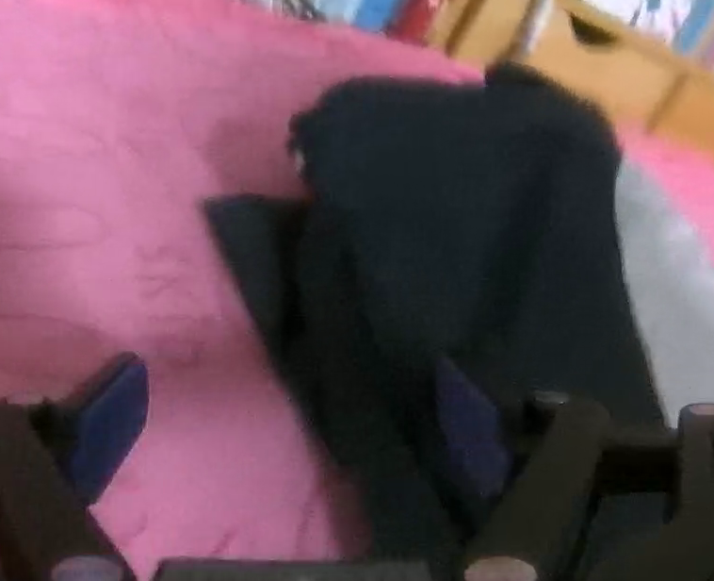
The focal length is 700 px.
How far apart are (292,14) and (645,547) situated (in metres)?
0.406

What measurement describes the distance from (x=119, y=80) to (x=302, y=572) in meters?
0.262

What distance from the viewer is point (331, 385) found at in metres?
0.196

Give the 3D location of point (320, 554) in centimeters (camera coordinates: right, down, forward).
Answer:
(-0.8, 6.7, 17.1)

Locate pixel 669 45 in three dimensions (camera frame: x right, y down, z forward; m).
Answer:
(0.293, -0.215, 0.576)

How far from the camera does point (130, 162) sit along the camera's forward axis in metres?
0.246

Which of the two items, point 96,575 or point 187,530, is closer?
point 96,575

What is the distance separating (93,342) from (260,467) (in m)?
0.057

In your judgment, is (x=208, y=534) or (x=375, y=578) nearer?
(x=375, y=578)

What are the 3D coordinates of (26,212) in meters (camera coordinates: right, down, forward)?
(-0.103, -0.023, 0.203)

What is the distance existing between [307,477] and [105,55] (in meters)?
0.210

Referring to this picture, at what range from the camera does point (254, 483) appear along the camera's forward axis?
17.8 centimetres

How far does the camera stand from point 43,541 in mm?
65

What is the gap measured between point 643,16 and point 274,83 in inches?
13.68

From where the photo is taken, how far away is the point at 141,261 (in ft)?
0.703

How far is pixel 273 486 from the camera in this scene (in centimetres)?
18.0

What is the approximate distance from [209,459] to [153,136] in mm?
141

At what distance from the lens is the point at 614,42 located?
0.517 meters

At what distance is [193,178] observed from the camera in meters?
0.256

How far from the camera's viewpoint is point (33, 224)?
0.661ft
